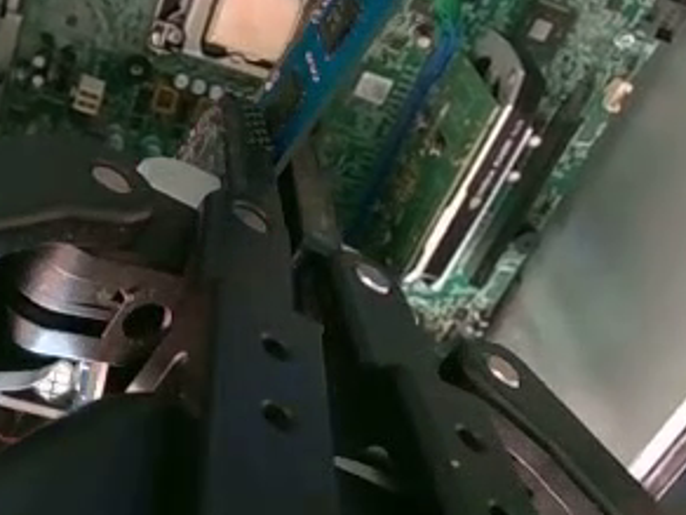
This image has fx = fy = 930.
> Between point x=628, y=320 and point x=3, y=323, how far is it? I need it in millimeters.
Around 296 millimeters
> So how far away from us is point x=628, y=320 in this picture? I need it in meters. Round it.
Around 0.37 meters
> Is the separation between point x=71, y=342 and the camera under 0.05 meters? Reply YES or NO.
NO
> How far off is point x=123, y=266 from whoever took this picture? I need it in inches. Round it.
Around 5 inches
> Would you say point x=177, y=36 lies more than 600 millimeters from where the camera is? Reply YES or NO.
NO
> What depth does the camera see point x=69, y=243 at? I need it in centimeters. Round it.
Around 11 centimeters
